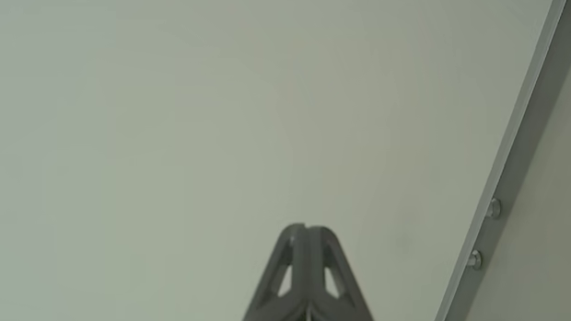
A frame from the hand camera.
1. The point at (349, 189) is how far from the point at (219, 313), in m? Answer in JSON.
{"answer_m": 0.322}
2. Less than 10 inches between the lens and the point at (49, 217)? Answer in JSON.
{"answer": false}
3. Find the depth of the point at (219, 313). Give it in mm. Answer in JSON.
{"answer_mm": 779}
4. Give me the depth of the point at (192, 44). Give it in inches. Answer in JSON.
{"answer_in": 23.3}
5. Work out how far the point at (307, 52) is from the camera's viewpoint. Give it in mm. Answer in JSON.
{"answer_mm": 607}
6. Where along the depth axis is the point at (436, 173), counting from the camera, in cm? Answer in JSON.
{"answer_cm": 70.0}
